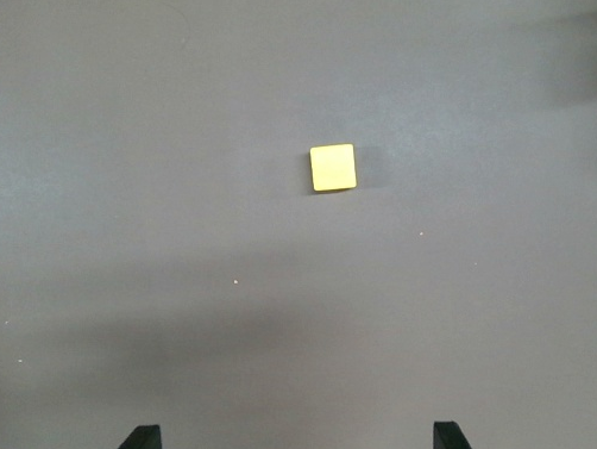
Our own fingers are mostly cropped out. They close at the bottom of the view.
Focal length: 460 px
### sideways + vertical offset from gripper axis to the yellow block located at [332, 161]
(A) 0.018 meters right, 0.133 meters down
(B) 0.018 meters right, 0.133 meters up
B

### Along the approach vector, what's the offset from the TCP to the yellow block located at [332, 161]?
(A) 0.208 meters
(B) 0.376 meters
B

